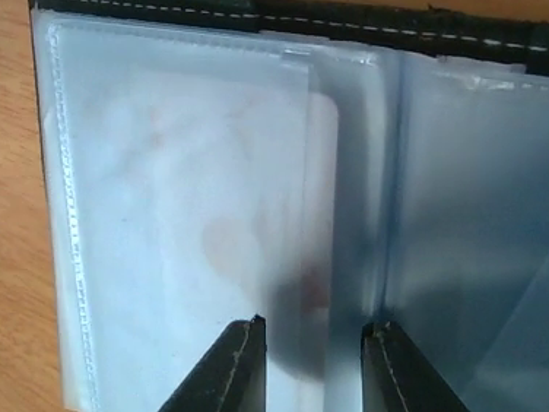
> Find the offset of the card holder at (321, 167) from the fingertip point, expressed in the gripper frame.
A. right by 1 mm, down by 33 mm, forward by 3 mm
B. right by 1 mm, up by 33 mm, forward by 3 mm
B.
